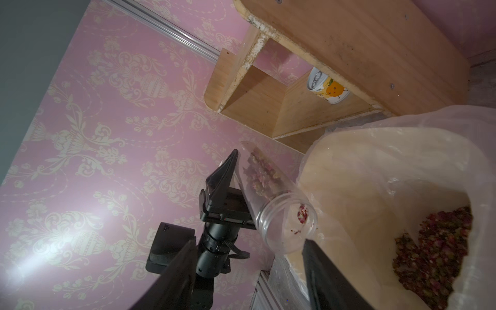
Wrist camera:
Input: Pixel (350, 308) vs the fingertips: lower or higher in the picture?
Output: lower
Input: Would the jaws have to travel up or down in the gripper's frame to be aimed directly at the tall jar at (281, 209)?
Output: down
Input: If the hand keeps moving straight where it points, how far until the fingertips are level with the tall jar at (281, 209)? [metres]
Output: 0.061
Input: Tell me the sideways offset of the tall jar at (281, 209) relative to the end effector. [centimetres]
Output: right 3.0
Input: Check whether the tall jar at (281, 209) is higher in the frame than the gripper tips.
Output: yes
